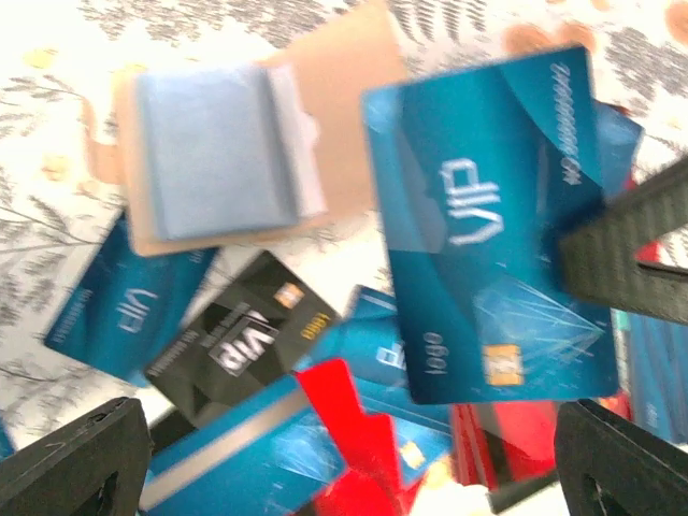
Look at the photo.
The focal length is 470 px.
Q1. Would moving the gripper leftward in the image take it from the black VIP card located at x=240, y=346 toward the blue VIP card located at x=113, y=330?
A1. Yes

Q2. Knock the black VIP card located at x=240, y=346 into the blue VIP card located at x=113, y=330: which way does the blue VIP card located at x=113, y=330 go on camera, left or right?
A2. Left

